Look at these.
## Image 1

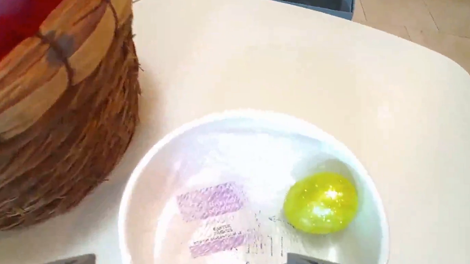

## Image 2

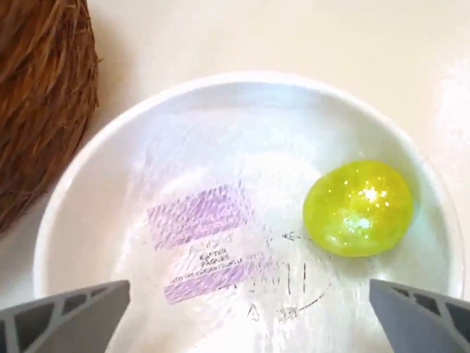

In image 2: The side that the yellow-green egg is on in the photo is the right.
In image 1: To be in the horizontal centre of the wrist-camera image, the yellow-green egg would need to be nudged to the left.
